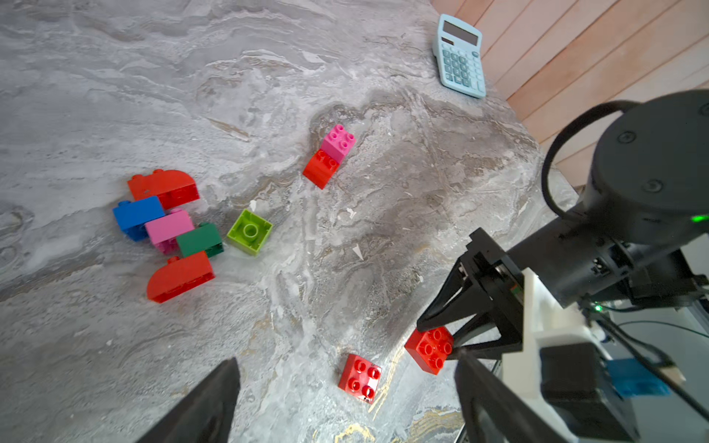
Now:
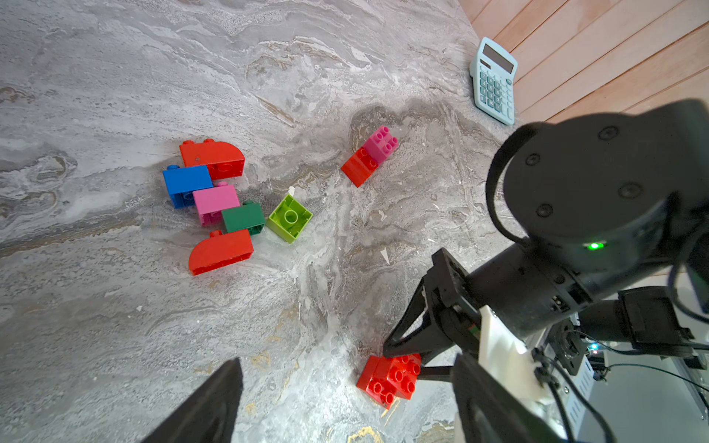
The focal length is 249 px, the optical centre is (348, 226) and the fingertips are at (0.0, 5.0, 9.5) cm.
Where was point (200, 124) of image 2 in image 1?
[153, 155]
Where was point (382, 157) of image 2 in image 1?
[340, 155]
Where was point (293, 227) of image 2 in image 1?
[256, 240]
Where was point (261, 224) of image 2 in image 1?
[219, 243]
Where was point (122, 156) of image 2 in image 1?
[77, 201]
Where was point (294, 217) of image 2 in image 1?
[254, 230]
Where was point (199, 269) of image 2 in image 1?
[161, 297]
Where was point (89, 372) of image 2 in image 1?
[66, 410]
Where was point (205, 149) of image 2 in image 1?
[154, 180]
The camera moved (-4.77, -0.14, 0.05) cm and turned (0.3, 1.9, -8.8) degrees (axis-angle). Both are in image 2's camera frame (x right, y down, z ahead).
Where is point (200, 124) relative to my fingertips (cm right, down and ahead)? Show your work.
Match in image 1: (153, 155)
Lens distortion: small
Without the rotation = (153, 155) rotated by (-0.3, -1.9, 8.8) degrees = (153, 124)
Disparity in x = 153 - 200 = -47 px
Pixels from centre = 153 - 348 = -195 px
Depth = (focal length · move right - pixels from centre · move ahead) / disparity = (249 · (-4.77) - (-195) · 0.05) / (-47) = (-1187.73 - (-9.75)) / (-47) = -1177.98 / (-47) = 25.1 cm
Right of the camera ≈ -14.9 cm
Down from the camera ≈ -9.7 cm
Offset = (right, down, depth) - fingertips = (-14.9, -9.7, 25.1) - (0.0, 5.0, 9.5) = (-14.9, -14.7, 15.6) cm
Would the fingertips close on that exact spot? no
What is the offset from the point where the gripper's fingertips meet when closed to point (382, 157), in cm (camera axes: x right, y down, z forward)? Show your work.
Match in image 1: (340, 155)
Lens distortion: small
Without the rotation = (340, 155) rotated by (-0.3, -1.9, 8.8) degrees = (343, 155)
Disparity in x = 343 - 382 = -39 px
Pixels from centre = 343 - 348 = -5 px
Depth = (focal length · move right - pixels from centre · move ahead) / disparity = (249 · (-4.77) - (-5) · 0.05) / (-39) = (-1187.73 - (-0.25)) / (-39) = -1187.48 / (-39) = 30.4 cm
Right of the camera ≈ 4.2 cm
Down from the camera ≈ -7.9 cm
Offset = (right, down, depth) - fingertips = (4.2, -7.9, 30.4) - (0.0, 5.0, 9.5) = (4.2, -12.9, 20.9) cm
Would the fingertips close on that exact spot? no
